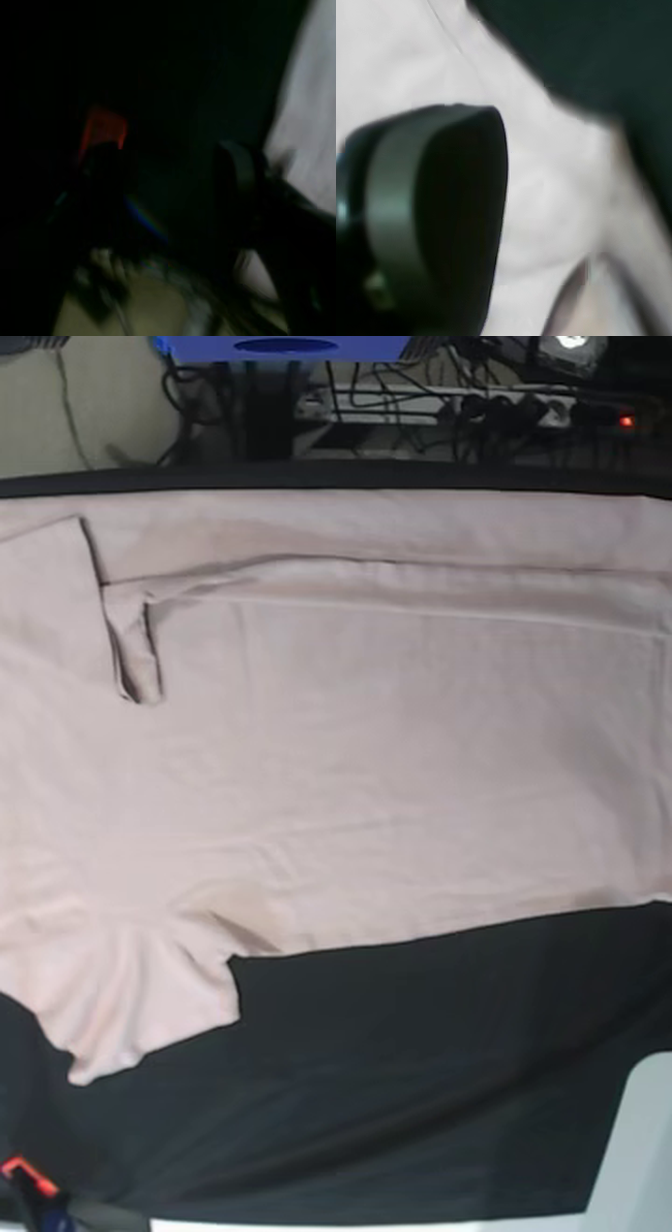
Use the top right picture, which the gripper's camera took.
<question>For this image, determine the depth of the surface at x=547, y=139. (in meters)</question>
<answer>About 0.242 m.</answer>
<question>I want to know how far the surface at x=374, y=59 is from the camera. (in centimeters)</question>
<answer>About 32.5 cm.</answer>
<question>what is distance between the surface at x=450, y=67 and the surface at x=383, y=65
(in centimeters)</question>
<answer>About 5.0 cm.</answer>
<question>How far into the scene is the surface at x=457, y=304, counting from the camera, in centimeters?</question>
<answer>About 8.5 cm.</answer>
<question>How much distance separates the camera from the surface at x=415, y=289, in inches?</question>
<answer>About 3.2 in.</answer>
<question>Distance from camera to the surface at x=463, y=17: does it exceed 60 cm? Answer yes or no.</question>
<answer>No.</answer>
